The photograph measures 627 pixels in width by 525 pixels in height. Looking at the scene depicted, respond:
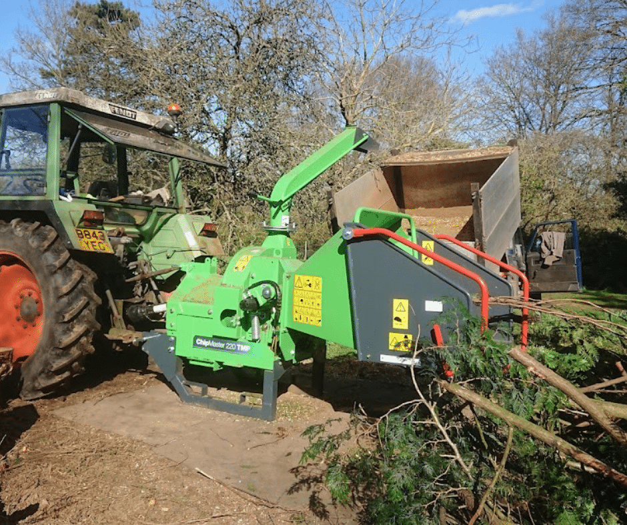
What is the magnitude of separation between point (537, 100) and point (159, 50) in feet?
54.7

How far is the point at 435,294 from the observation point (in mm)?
3129

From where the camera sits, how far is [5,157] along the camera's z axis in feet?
15.0

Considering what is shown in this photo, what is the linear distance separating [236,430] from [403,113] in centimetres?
777

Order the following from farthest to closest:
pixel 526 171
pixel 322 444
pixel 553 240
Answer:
pixel 526 171 > pixel 553 240 > pixel 322 444

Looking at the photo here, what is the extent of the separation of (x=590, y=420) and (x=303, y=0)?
30.8 feet

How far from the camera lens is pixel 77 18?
12797 mm

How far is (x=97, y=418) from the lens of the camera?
3.92m

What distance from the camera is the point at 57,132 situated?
14.0ft

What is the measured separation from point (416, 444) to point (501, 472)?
1.27 ft

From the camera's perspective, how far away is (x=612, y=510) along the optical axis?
2145mm

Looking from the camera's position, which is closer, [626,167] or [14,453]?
[14,453]

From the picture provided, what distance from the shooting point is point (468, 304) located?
2.98 meters

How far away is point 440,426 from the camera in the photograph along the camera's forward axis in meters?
2.34

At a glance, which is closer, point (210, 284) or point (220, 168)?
point (210, 284)

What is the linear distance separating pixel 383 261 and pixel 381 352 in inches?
22.2

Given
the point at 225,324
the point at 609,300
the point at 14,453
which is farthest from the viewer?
the point at 609,300

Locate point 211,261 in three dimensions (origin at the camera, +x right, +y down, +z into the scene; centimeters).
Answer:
(-85, -1, 445)

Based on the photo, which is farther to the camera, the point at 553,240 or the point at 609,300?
the point at 609,300

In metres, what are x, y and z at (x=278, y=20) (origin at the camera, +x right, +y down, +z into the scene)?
(-0.65, -4.48, 9.91)

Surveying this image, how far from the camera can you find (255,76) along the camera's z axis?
977 cm

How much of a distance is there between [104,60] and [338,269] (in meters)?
9.33

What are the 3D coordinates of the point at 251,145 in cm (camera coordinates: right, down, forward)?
(-116, -218, 997)
